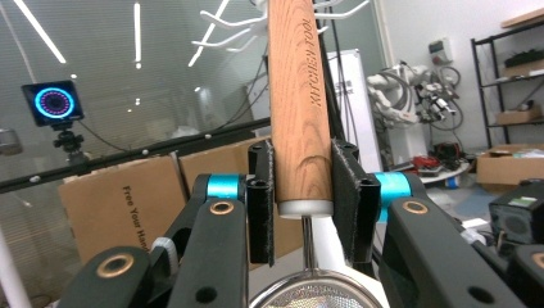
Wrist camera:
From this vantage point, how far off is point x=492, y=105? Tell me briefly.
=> 2.50 m.
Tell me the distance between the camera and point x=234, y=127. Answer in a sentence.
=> The camera is 1.19 m from point x=234, y=127.
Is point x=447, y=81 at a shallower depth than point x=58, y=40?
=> nope
